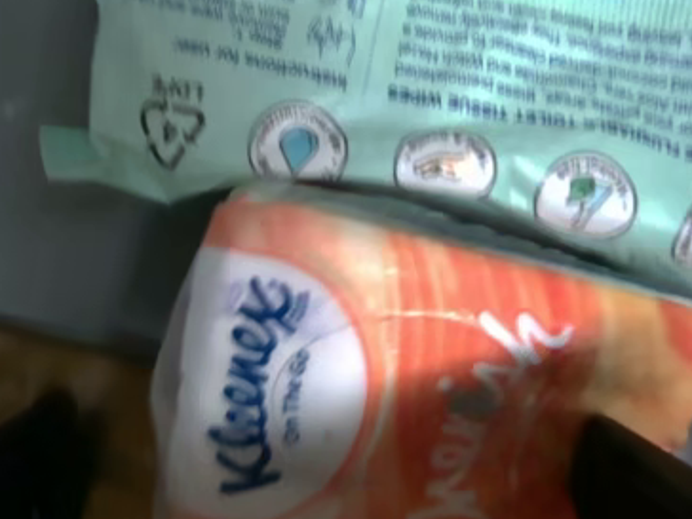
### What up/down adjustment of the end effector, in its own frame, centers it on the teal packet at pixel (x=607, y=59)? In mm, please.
Up by 56 mm

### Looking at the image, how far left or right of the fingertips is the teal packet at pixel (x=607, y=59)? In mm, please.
Right by 40 mm

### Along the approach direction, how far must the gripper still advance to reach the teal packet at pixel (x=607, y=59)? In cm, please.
1.5 cm

